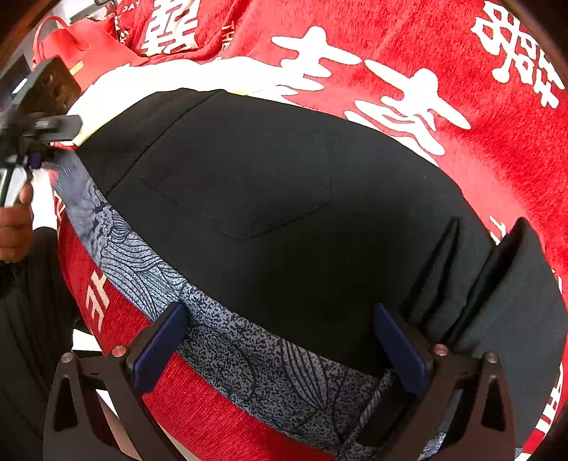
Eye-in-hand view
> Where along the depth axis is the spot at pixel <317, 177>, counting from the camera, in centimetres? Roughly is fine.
12
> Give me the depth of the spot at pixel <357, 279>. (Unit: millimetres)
101
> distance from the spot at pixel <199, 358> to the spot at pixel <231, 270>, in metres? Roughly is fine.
0.05
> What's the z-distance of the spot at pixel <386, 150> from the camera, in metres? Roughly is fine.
0.12
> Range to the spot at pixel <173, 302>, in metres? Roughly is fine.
0.10
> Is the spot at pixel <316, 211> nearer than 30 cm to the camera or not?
yes
